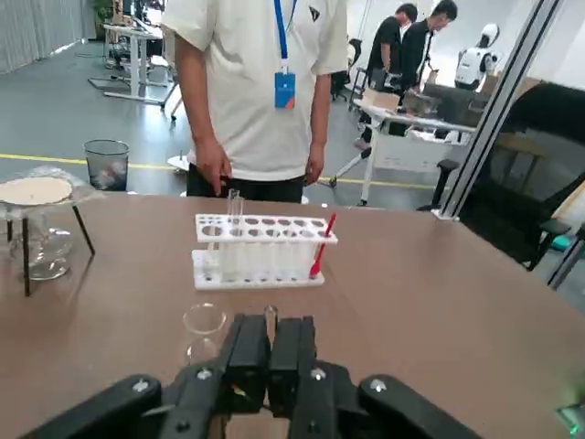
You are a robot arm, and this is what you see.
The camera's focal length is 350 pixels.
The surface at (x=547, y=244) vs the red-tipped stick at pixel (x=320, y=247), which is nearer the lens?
the red-tipped stick at pixel (x=320, y=247)
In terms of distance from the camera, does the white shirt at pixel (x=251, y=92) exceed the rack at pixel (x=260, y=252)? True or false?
true
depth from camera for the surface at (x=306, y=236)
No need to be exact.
0.6 m
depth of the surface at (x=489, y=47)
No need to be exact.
3.9 m
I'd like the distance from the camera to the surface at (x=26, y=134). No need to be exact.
2.7 m
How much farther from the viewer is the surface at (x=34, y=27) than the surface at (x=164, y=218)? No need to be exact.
4.0 m
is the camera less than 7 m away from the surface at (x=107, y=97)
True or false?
true
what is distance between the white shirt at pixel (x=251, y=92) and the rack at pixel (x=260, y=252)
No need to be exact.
0.5 m
